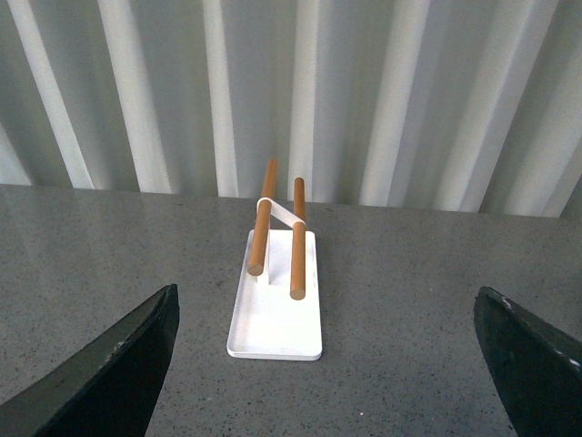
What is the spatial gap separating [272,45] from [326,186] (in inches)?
10.44

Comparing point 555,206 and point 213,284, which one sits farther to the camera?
point 555,206

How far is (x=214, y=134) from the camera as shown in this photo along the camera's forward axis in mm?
657

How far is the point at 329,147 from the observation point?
65.7 cm

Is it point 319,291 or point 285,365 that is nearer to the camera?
point 285,365

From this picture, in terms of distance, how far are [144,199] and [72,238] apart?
0.15 meters

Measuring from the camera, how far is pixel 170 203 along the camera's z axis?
68.9 centimetres

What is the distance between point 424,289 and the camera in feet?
1.68

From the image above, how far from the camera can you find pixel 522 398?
3.23 inches

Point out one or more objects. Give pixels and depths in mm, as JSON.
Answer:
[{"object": "tray", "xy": [272, 329], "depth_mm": 432}, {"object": "desktop", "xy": [409, 363], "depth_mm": 403}]

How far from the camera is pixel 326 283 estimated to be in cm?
51.2

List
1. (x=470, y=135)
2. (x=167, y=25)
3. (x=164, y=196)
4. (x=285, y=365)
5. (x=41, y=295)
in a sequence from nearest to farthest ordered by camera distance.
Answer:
(x=285, y=365), (x=41, y=295), (x=167, y=25), (x=470, y=135), (x=164, y=196)

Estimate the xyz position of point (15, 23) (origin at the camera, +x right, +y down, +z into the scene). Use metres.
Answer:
(-0.430, -0.312, 0.563)

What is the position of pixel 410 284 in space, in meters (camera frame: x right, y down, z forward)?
(0.172, 0.087, 0.519)

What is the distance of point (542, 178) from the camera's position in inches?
26.59

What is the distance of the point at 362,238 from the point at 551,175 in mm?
384

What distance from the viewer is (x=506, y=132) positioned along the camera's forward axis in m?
0.64

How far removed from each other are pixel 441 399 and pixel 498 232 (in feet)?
1.30
